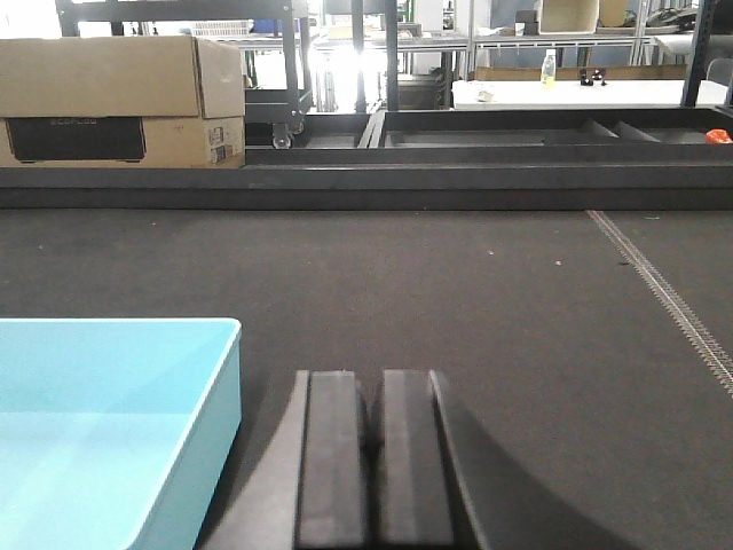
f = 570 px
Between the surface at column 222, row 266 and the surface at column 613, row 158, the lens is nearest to the surface at column 222, row 266.
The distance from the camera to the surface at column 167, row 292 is 29.4 inches.
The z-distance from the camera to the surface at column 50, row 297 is 29.3 inches.
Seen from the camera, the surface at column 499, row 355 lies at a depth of 23.5 inches.
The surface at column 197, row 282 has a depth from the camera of 30.3 inches.
